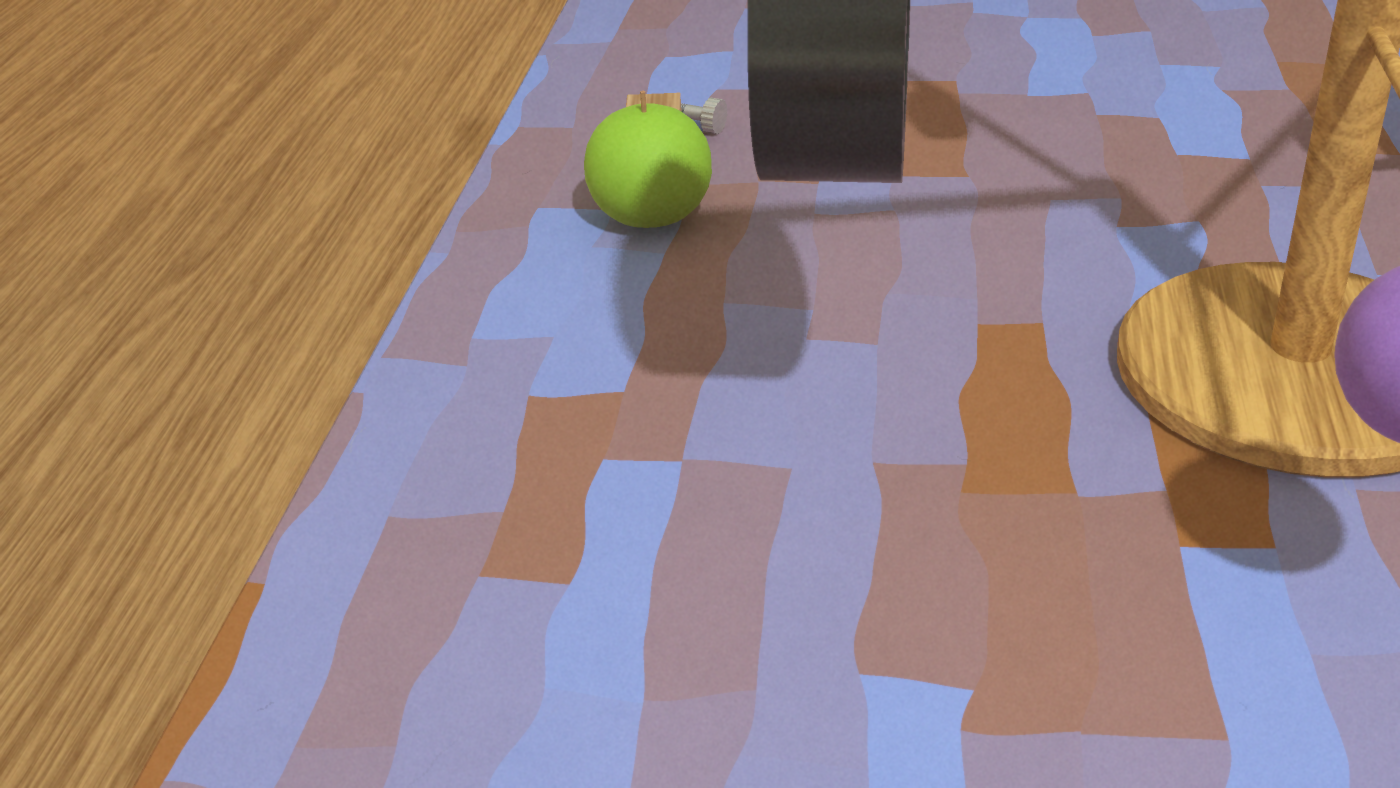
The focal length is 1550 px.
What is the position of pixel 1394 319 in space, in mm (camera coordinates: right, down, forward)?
(197, -21, 440)

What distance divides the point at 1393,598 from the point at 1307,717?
0.07m

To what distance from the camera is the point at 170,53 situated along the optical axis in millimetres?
2811

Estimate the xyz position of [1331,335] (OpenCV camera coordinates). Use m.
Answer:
(0.252, -0.023, 0.618)

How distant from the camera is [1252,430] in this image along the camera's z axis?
588mm

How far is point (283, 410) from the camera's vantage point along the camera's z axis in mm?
1859

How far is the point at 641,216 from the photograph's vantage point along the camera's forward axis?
74.5 cm

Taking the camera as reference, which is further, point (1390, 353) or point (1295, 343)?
point (1295, 343)

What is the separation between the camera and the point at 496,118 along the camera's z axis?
251.6cm

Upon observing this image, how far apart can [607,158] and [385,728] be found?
1.072ft

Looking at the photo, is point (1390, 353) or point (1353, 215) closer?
point (1390, 353)

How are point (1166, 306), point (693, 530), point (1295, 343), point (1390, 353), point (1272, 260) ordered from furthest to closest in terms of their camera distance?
point (1272, 260) → point (1166, 306) → point (1295, 343) → point (693, 530) → point (1390, 353)

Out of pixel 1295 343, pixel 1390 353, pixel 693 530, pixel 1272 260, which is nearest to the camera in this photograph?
pixel 1390 353

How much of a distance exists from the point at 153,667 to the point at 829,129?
122.0cm

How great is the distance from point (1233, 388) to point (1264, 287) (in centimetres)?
8.2

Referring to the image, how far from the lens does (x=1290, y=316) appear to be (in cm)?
61.6

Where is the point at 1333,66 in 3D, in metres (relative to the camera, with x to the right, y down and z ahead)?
(0.229, -0.118, 0.559)

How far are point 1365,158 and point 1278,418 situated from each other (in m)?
0.10

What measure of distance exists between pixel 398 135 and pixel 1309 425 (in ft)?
6.78

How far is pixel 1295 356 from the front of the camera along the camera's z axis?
0.62 m

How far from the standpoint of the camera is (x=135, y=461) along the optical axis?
1788 mm

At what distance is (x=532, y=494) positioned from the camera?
1.963ft

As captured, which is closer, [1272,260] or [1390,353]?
[1390,353]
